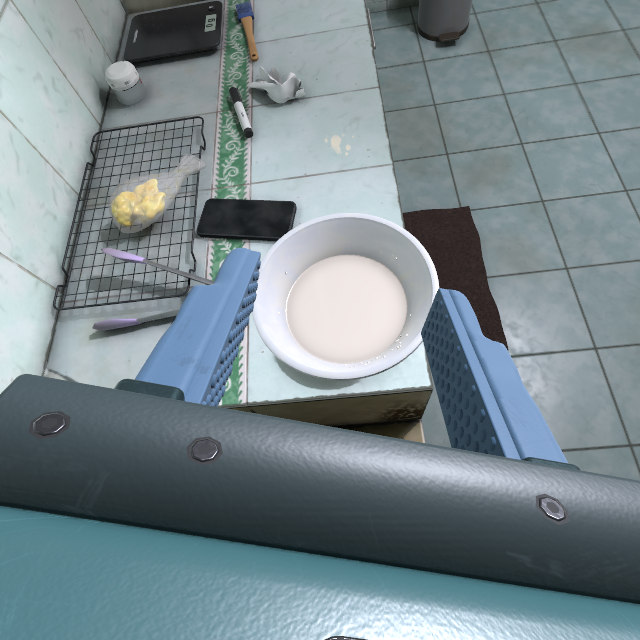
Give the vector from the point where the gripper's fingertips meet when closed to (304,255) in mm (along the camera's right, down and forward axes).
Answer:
(-31, -82, 455)

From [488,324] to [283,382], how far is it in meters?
1.04

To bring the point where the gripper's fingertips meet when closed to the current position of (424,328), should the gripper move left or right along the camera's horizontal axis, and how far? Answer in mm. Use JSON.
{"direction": "right", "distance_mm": 29}

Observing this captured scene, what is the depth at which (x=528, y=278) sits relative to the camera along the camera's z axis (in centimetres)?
149.0

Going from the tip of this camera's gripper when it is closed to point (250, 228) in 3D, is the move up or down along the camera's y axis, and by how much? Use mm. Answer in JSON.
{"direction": "up", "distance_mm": 142}

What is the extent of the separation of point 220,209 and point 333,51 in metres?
0.45

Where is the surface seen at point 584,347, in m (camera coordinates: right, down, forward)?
(0.844, 0.088, 1.364)

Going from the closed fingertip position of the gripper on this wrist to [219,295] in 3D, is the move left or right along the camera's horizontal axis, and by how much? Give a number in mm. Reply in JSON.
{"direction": "left", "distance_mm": 36}

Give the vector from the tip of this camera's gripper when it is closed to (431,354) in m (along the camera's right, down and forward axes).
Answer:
(0.028, 0.021, -0.010)

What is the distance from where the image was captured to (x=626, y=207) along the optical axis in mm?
1559

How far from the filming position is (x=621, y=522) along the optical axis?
0.06 m

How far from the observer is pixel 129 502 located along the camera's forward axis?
5.1 cm

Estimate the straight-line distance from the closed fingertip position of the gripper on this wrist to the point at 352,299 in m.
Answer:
0.44

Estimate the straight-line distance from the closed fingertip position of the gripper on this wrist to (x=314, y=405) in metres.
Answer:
0.47

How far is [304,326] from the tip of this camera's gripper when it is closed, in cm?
43.0

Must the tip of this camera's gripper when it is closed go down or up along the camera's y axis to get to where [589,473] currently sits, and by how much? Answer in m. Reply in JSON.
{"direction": "down", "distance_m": 0.034}

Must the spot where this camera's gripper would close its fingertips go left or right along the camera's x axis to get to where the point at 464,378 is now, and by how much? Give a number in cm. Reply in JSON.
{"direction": "right", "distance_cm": 3.0}

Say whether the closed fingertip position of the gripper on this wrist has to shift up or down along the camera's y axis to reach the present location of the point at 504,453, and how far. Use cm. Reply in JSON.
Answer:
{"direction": "down", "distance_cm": 3.7}

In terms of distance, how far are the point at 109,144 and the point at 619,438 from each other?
151.4 centimetres

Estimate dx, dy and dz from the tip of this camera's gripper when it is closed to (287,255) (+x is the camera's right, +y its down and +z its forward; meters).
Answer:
(-0.054, -0.080, 0.440)
